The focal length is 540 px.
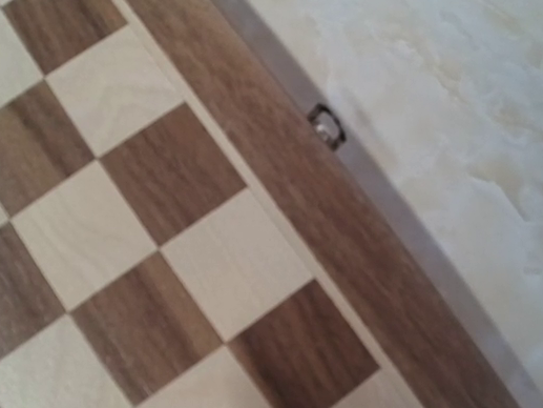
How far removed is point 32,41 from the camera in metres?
0.149

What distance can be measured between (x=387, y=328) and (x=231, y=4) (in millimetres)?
122

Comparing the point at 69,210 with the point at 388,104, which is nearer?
the point at 69,210

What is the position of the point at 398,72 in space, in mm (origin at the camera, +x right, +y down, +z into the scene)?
(45, -47, 185)

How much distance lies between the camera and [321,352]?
0.139 meters

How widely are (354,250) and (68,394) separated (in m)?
0.086

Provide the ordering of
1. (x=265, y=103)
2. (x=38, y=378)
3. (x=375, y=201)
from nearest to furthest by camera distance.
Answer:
(x=38, y=378) → (x=265, y=103) → (x=375, y=201)

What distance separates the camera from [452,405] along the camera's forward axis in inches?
5.51

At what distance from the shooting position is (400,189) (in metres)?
0.177

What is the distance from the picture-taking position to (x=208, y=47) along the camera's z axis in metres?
0.154

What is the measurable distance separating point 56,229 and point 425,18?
0.149m

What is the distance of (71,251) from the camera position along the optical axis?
13.8 cm

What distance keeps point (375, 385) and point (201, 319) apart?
0.050 metres

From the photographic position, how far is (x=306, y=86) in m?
0.181

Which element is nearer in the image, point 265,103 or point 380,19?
point 265,103

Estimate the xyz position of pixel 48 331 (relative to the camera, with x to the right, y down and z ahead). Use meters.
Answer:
(-0.059, 0.034, 0.133)

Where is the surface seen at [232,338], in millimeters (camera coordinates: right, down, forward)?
(-10, 35, 138)

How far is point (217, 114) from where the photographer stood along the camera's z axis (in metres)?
0.150

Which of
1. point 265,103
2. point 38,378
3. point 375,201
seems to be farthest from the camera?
point 375,201

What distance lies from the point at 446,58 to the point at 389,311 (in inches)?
3.92

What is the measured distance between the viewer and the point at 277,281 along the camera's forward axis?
14.2 centimetres

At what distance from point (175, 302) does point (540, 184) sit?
0.134 meters

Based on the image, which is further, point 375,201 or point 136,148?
point 375,201
